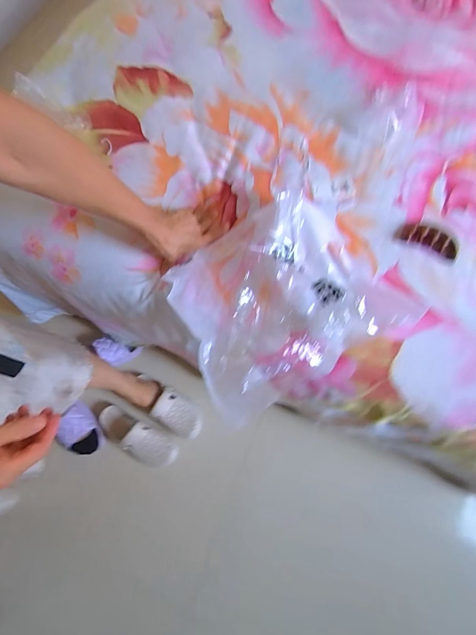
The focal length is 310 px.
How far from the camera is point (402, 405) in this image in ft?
1.656

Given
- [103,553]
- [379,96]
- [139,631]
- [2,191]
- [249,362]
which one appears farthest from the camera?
[103,553]

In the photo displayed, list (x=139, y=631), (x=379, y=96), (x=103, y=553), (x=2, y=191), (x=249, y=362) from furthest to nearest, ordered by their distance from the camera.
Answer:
(x=103, y=553) > (x=139, y=631) > (x=379, y=96) > (x=2, y=191) > (x=249, y=362)

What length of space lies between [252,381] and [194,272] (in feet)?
0.675

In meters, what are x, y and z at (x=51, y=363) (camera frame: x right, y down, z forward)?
(-0.332, 0.082, 0.559)

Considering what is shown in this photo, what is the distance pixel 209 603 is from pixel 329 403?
92.3cm

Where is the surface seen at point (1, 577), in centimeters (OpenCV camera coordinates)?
(-72.8, 79.9, 96.6)

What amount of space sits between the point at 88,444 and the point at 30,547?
0.480m

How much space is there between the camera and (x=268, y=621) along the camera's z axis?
1006mm

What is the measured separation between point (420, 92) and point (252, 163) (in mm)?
390

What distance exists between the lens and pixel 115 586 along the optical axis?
100.5 cm

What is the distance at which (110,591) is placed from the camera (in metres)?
0.988

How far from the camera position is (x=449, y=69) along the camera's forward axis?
681 mm

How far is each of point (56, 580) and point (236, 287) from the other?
3.766ft

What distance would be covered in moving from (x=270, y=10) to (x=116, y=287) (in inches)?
30.14

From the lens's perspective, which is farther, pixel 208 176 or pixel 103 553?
pixel 103 553

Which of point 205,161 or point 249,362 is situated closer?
point 249,362

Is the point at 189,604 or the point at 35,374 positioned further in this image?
the point at 189,604

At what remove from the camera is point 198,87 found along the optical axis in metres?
0.656

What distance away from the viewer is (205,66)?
2.164 feet

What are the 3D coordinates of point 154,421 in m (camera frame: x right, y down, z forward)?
(-0.250, 0.309, 0.936)

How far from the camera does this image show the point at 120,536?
3.717 feet

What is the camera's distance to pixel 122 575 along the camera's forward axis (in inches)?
40.70
